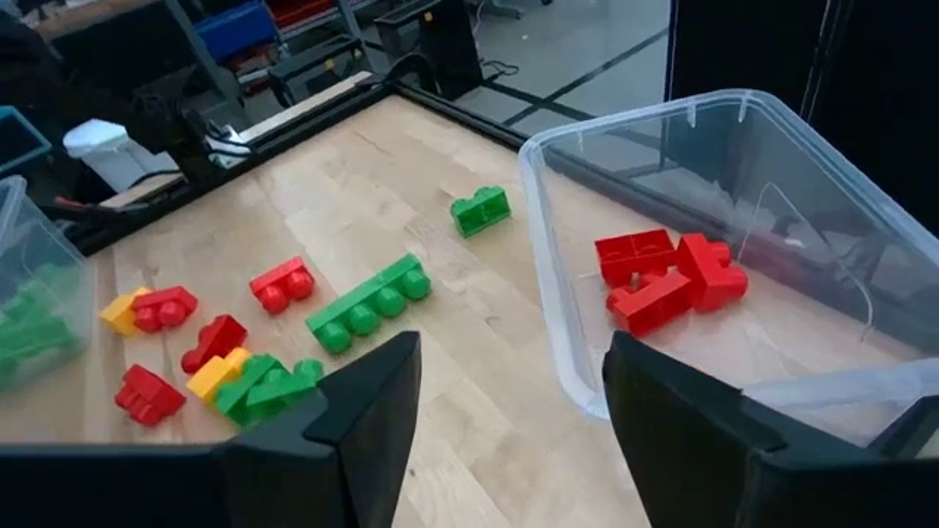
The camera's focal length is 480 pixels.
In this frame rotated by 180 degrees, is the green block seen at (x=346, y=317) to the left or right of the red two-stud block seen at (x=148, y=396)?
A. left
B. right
A

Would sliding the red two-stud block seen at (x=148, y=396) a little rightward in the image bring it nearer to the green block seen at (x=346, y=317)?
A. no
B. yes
B

